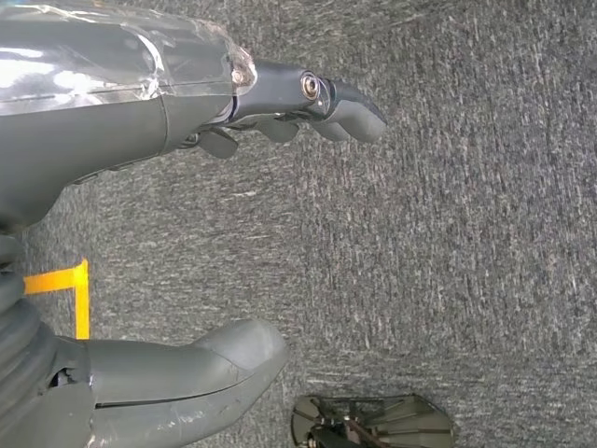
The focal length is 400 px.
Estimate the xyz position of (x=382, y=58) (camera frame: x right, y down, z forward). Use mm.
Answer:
(103, -203, 493)

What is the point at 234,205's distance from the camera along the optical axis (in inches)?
21.70

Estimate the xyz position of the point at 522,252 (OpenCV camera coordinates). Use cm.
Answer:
(21.9, 2.8, 39.5)

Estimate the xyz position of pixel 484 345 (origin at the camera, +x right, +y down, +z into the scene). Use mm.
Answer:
(182, 119, 395)

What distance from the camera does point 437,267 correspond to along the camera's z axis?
1.399ft

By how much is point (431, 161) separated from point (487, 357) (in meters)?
0.210

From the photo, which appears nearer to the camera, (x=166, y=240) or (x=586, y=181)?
(x=586, y=181)

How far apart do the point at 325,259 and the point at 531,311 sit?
8.56 inches

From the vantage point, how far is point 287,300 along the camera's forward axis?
1.620 ft

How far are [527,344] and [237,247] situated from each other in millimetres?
346

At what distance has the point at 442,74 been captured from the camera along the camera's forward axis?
0.458 meters

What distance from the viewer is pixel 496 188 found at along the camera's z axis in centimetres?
41.5

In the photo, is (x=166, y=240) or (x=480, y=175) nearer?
(x=480, y=175)

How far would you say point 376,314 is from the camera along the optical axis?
445mm

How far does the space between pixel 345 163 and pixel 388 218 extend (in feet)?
0.288

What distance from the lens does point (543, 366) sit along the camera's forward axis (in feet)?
1.220

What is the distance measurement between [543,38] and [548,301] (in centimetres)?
26.9

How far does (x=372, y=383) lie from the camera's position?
433mm

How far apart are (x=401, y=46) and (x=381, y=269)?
0.269 metres

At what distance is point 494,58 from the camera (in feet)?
1.431

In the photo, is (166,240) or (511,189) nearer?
(511,189)
